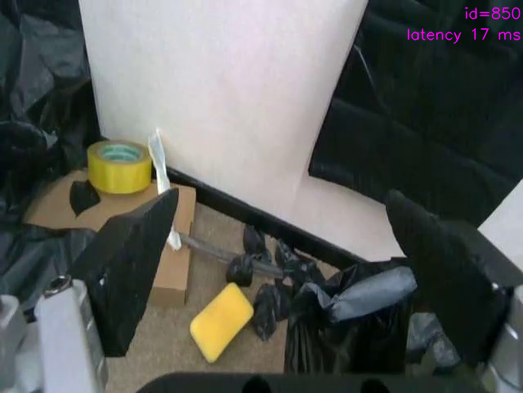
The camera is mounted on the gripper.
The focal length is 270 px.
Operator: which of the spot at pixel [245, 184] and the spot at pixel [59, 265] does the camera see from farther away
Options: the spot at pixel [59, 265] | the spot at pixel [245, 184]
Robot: the spot at pixel [245, 184]
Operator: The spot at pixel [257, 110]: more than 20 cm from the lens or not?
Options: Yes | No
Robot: Yes
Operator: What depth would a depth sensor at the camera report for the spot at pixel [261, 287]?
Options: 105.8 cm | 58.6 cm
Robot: 58.6 cm
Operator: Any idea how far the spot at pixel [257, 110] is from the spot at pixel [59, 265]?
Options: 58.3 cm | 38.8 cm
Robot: 38.8 cm
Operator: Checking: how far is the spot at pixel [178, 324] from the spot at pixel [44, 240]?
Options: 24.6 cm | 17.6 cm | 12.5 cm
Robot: 24.6 cm
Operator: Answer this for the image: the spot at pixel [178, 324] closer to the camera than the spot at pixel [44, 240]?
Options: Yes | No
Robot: No
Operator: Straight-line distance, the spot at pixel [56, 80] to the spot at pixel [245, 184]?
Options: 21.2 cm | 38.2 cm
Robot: 38.2 cm
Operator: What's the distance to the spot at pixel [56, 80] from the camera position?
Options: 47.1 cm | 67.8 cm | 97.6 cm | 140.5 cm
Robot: 47.1 cm
